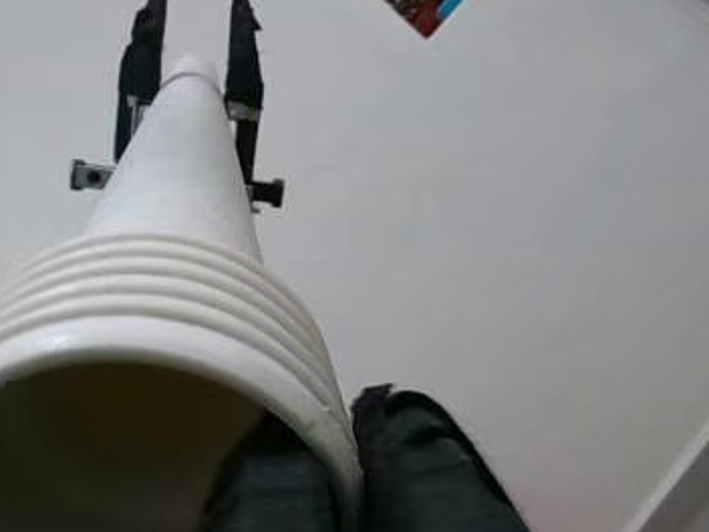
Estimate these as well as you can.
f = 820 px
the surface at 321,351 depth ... 9.1 centimeters.
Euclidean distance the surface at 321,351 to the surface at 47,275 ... 3.0 centimeters.
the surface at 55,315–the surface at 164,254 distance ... 1.6 centimeters.
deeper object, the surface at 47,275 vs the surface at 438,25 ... The surface at 438,25.
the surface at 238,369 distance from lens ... 7.3 centimeters.
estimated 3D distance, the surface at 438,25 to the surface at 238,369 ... 126.0 centimeters.
